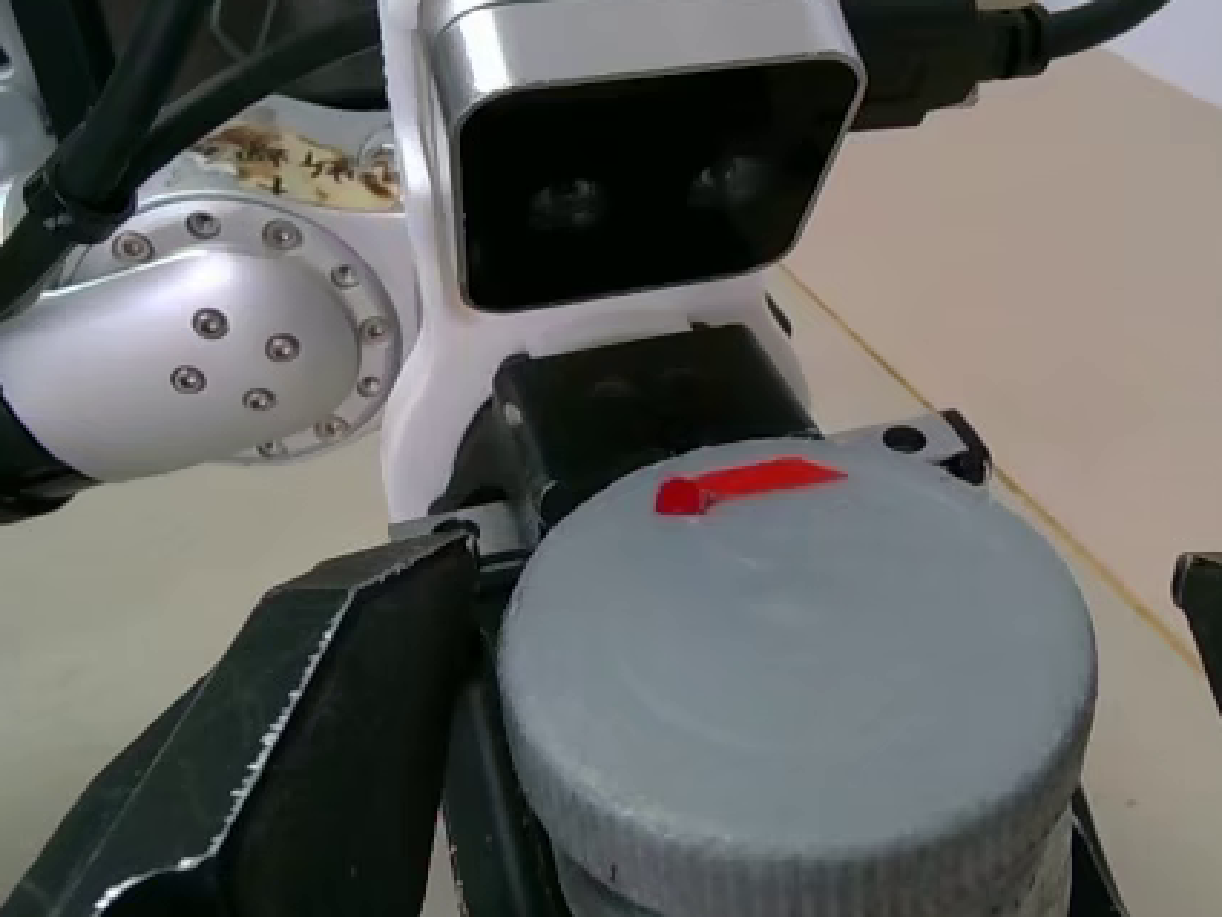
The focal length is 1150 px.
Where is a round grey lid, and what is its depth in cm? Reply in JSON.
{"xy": [797, 708], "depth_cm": 7.8}
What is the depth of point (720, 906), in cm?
7.4
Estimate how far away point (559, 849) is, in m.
0.085
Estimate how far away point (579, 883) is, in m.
0.086
